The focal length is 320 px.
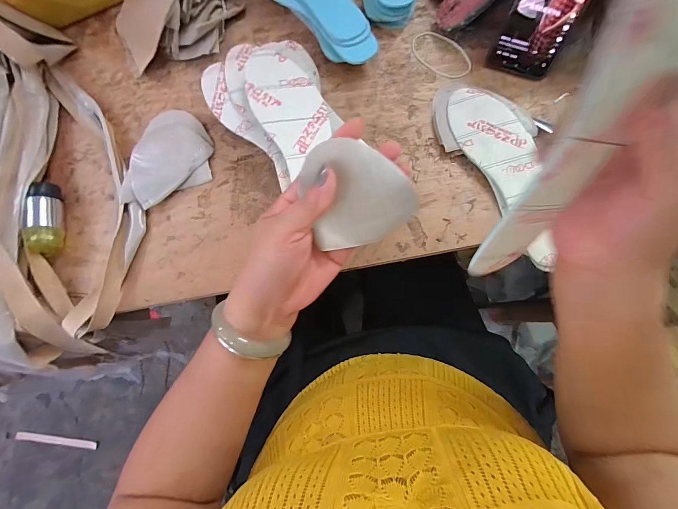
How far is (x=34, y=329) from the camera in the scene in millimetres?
350

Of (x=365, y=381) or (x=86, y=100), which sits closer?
(x=365, y=381)

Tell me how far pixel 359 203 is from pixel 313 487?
0.642ft

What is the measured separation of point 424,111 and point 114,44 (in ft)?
1.44

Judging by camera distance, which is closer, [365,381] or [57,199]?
[365,381]

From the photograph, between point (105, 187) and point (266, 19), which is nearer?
point (105, 187)

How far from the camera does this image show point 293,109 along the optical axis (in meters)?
0.34

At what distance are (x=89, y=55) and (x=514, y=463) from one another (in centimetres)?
66.7

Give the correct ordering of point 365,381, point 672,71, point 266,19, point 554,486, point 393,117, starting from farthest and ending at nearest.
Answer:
1. point 266,19
2. point 393,117
3. point 365,381
4. point 554,486
5. point 672,71

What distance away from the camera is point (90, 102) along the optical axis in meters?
0.41

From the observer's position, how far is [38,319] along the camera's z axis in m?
0.35

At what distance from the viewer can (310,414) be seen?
31.0 cm

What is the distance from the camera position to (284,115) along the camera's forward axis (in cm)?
33.8

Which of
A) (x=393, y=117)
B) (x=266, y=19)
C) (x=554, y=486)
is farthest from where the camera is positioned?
(x=266, y=19)

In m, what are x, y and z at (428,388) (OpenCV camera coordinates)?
(0.087, 0.130, 0.302)

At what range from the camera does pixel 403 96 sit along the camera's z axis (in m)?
0.41

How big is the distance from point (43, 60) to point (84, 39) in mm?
71

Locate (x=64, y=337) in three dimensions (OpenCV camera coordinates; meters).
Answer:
(-0.316, 0.096, 0.374)

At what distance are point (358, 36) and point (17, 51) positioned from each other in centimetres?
41.8

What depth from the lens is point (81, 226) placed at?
0.38 m

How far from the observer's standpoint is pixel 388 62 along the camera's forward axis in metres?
0.42

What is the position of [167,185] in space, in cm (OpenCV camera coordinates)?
(-20.3, -8.1, 38.1)

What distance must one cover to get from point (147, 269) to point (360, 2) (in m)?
0.45
